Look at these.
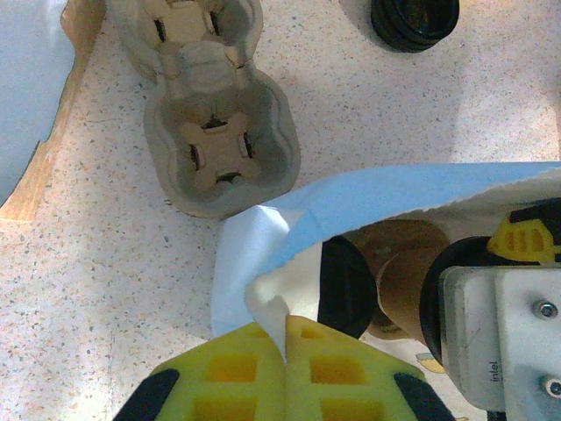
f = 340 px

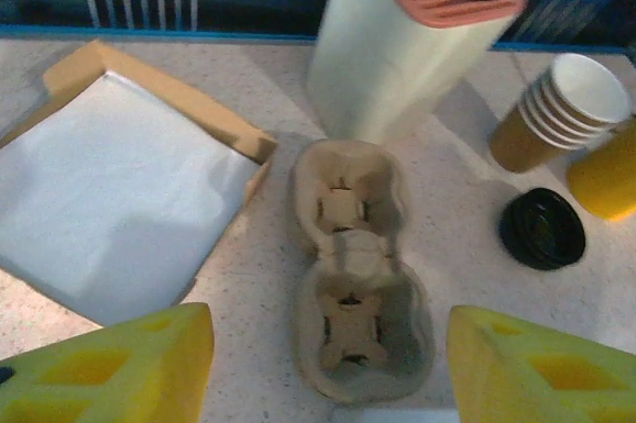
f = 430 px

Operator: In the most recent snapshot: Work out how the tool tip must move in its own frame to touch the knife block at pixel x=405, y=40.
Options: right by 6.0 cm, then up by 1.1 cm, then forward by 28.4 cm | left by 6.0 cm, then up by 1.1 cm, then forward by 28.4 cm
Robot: right by 6.0 cm, then up by 1.1 cm, then forward by 28.4 cm
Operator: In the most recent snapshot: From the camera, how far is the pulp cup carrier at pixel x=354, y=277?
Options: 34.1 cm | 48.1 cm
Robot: 34.1 cm
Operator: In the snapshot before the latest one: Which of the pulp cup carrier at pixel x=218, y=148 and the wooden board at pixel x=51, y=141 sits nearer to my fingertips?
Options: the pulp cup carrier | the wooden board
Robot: the pulp cup carrier
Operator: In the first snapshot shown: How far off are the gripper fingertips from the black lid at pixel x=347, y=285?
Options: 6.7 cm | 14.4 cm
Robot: 14.4 cm
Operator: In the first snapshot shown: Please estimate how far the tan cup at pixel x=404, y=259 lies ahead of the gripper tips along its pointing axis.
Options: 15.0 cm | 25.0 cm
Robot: 15.0 cm
